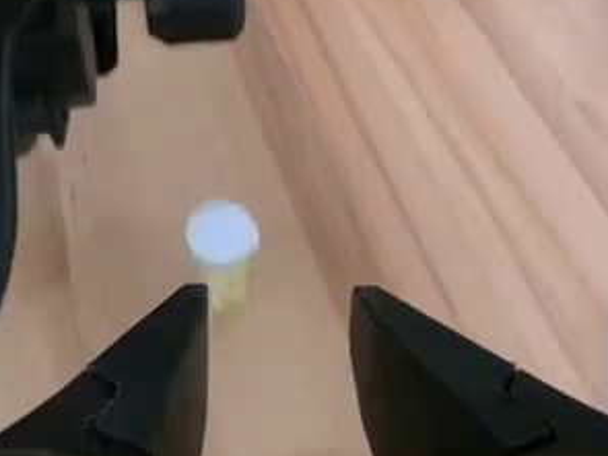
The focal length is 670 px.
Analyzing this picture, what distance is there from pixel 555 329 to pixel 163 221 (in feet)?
0.600

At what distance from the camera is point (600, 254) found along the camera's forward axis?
1.081 ft

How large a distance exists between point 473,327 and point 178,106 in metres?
0.182

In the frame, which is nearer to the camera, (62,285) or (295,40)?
(62,285)

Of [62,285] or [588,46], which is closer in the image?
[62,285]

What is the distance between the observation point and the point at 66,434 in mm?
59

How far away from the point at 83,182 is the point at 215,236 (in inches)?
4.29

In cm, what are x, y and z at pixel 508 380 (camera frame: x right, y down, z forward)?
(2.2, 1.6, 7.7)

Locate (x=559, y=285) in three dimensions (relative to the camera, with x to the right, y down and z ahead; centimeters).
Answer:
(11.4, 2.6, 32.0)

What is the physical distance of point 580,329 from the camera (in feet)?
1.020

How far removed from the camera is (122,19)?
14.82 inches

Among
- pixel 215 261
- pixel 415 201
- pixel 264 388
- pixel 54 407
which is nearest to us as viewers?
pixel 54 407

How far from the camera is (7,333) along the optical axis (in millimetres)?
284

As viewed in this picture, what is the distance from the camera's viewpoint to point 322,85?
364mm

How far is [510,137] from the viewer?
1.174 feet

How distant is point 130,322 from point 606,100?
0.275 metres

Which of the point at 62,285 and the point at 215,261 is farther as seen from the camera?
the point at 62,285

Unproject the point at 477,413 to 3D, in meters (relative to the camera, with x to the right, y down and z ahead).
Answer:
(0.017, 0.018, 0.069)

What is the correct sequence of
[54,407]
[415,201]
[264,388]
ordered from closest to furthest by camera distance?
[54,407] < [264,388] < [415,201]

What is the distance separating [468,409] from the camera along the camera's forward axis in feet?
0.231

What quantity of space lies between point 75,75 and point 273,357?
16.2cm

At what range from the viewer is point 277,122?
35.0 centimetres

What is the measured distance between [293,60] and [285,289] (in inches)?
5.37
